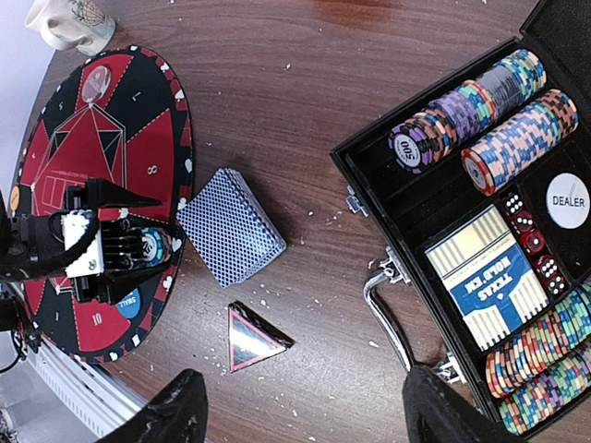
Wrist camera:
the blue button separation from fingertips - 30.2 cm.
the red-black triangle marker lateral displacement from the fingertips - Left 4.2 cm.
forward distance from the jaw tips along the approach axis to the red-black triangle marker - 13.7 cm.
